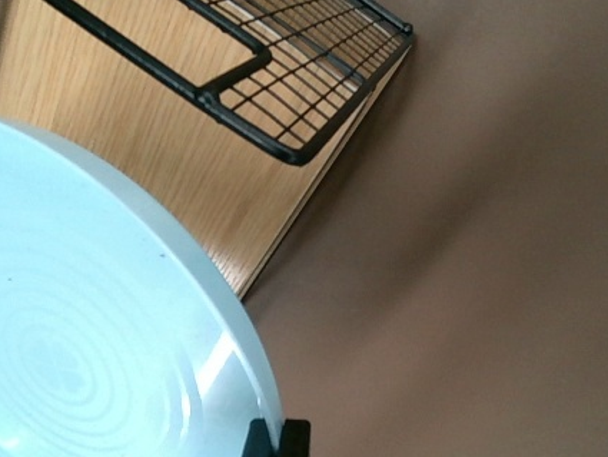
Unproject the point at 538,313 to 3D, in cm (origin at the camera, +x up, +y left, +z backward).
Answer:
(-6.5, -17.9, -41.5)

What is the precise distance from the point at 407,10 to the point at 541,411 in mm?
338

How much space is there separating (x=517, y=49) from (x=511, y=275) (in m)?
0.16

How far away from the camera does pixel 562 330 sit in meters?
0.41

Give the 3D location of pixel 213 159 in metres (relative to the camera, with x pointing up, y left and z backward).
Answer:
(0.032, 0.041, -0.259)

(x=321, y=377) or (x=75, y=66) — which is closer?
(x=75, y=66)

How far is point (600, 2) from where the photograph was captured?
12.50 inches

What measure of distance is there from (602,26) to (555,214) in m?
0.12

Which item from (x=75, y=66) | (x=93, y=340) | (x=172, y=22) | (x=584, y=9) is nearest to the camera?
(x=93, y=340)

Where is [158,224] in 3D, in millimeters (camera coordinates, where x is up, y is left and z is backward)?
(1, 35, -135)

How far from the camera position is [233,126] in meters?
0.14

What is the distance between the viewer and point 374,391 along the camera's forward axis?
49.8 cm

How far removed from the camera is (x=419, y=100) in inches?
14.69

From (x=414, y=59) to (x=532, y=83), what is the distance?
0.08 meters

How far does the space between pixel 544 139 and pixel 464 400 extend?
23.7 cm

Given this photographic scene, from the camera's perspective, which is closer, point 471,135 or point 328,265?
point 471,135

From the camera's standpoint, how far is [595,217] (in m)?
0.37

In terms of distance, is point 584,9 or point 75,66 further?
point 584,9

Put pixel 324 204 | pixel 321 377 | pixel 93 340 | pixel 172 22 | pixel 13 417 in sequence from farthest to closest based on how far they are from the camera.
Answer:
pixel 321 377, pixel 324 204, pixel 172 22, pixel 13 417, pixel 93 340

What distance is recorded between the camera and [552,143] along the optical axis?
359mm

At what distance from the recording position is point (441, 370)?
0.47 meters

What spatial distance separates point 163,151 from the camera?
264 mm

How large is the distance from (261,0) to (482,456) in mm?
441
